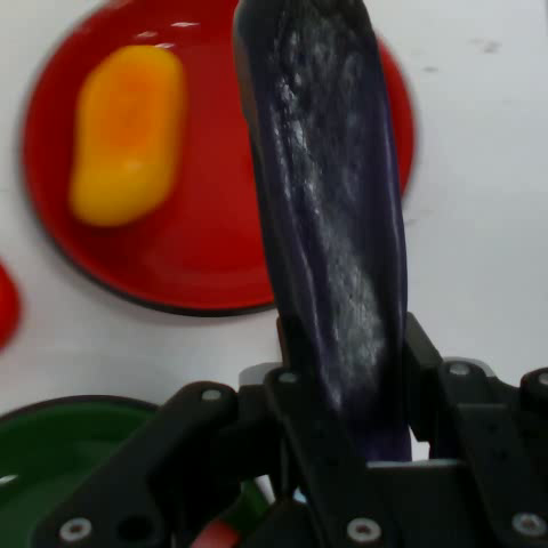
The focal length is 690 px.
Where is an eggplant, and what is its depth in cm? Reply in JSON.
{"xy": [314, 102], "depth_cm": 17.4}
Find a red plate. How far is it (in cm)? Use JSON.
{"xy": [187, 259], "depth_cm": 42.6}
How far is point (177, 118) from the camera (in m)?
0.433
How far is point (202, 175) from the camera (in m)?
0.449
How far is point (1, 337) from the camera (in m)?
0.373
